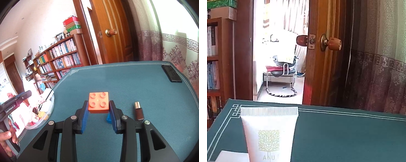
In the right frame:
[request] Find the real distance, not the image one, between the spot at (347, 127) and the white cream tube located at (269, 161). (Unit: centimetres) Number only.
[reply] 40.3
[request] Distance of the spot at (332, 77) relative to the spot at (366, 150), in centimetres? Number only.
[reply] 57.6
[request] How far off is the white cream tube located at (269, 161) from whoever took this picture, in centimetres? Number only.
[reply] 9.5
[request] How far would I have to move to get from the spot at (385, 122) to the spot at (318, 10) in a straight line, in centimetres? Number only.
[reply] 45.6
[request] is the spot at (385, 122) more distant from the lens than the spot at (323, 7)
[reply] Nope
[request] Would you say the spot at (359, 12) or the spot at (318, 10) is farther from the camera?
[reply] spot at (359, 12)
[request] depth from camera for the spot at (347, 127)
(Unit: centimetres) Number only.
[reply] 46.5
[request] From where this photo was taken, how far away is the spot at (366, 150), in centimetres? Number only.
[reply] 36.9
